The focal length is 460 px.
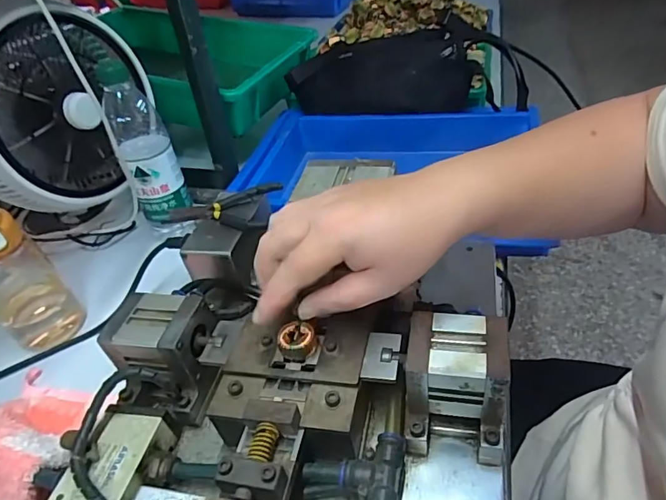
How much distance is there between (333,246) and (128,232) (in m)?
0.484

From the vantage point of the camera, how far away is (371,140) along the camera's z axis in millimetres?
739

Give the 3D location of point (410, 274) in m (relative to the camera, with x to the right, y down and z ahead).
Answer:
(0.050, 0.016, 0.294)

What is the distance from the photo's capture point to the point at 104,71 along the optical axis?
1.691ft

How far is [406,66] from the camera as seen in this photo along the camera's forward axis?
69.6cm

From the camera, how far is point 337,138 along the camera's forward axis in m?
0.754

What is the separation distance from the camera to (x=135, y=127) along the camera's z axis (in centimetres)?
57.7

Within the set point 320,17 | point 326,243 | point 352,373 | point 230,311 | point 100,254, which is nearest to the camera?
point 326,243

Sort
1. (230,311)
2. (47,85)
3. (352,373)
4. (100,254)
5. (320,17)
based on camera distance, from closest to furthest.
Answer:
(352,373) < (230,311) < (47,85) < (100,254) < (320,17)

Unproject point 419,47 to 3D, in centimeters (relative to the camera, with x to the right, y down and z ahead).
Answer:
(13.5, -31.2, 72.1)

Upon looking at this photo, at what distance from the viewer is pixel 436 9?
0.994 m

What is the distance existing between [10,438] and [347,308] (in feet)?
0.951

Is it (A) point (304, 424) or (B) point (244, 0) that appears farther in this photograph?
(B) point (244, 0)

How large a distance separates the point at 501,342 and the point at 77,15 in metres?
0.583

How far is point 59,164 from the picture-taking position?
62.0 cm

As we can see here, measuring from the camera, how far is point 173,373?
367 mm

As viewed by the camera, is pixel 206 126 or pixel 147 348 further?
pixel 206 126

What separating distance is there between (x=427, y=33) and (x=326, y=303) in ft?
1.944

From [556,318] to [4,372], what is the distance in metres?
1.302

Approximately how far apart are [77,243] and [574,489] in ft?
2.092

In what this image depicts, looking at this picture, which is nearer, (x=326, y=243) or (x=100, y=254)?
(x=326, y=243)

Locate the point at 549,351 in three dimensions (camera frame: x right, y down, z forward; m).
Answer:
(0.601, 0.283, 1.250)

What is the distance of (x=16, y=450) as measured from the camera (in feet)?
1.177
